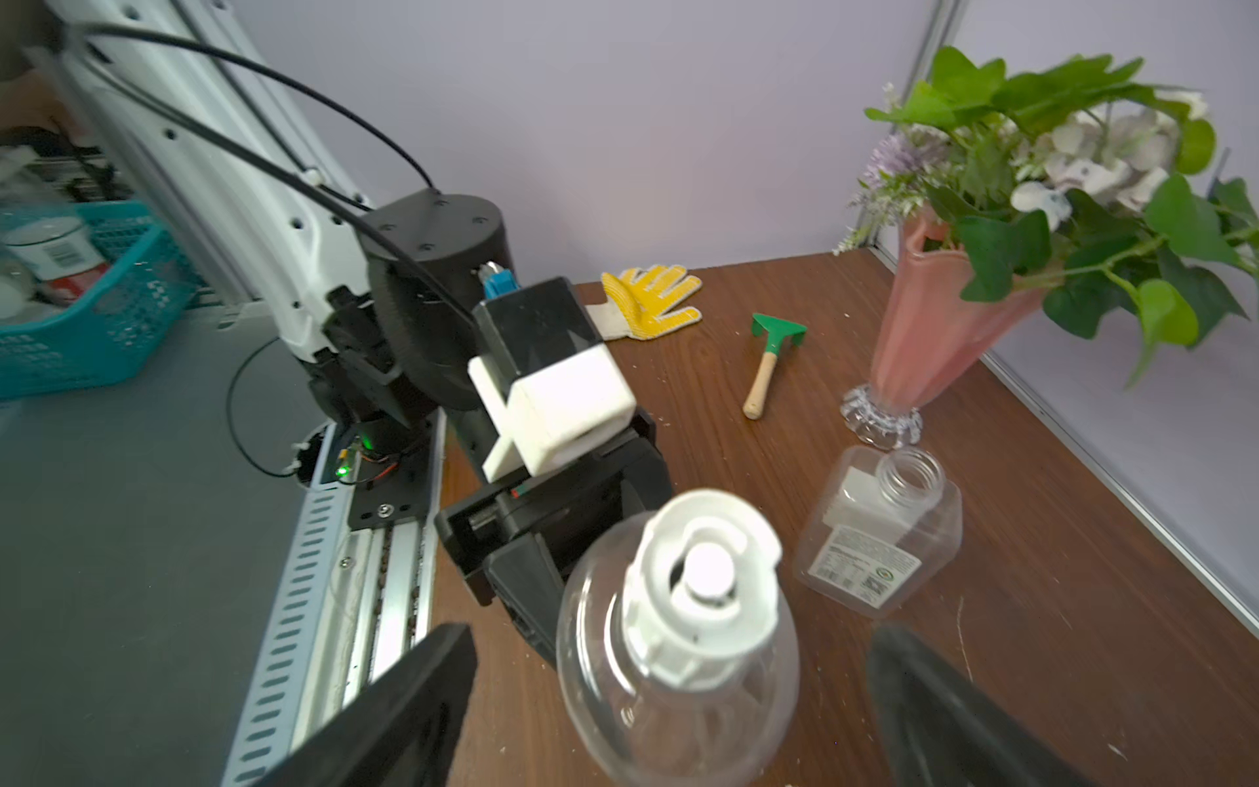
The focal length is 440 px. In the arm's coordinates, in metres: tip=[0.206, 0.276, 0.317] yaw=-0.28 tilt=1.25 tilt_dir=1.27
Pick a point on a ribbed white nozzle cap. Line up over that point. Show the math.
Ribbed white nozzle cap: pixel (702, 585)
Going straight down, the gripper lands at: (654, 648)
Offset right in the picture: about 0.008 m
Offset up in the picture: about 0.002 m
Picture right, in the arm's axes = (cos(yaw), sin(yaw)) = (cos(-0.28), sin(-0.28)) = (0.961, -0.276)
Picture up, in the arm's axes = (-sin(yaw), cos(yaw)) = (0.276, 0.961)
Move = offset right * picture right + offset up * picture up = 0.008 * (0.961, -0.276) + 0.002 * (0.276, 0.961) = (0.008, 0.000) m
Goal = tip + move = (0.206, 0.276) + (0.008, 0.000) = (0.214, 0.276) m
Length of the move = sqrt(0.008^2 + 0.000^2) = 0.008 m
Lined up before the move (within 0.02 m)? 0.008 < 0.02, so yes
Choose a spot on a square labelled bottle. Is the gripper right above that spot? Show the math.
Square labelled bottle: pixel (879, 538)
Going straight down, the gripper lands at: (654, 648)
Offset right in the picture: about 0.172 m
Offset up in the picture: about 0.126 m
Picture right, in the arm's axes = (cos(yaw), sin(yaw)) = (cos(-0.28), sin(-0.28)) = (0.961, -0.276)
Picture up, in the arm's axes = (-sin(yaw), cos(yaw)) = (0.276, 0.961)
Move = offset right * picture right + offset up * picture up = 0.172 * (0.961, -0.276) + 0.126 * (0.276, 0.961) = (0.200, 0.074) m
Goal = tip + move = (0.206, 0.276) + (0.200, 0.074) = (0.406, 0.350) m
Length of the move = sqrt(0.200^2 + 0.074^2) = 0.213 m
Lined up (within 0.02 m)? 0.213 >= 0.02, so no
